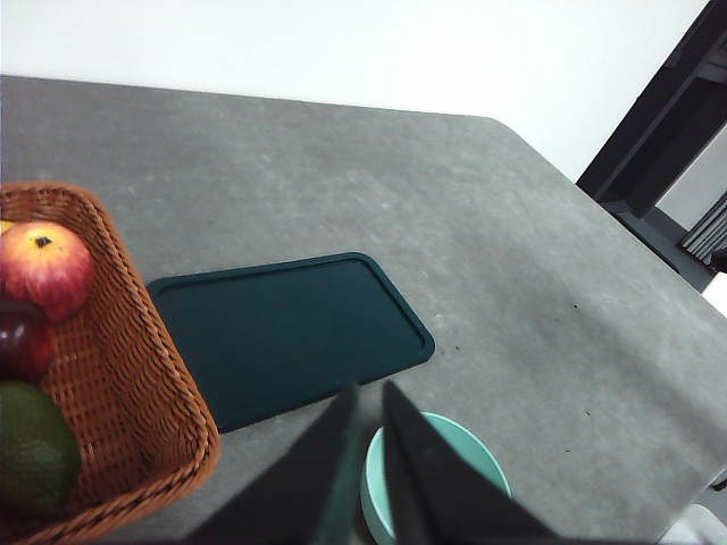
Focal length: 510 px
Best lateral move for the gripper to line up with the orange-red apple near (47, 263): left.
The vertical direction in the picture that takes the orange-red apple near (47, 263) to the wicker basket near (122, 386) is down.
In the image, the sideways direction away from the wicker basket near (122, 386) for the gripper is right.
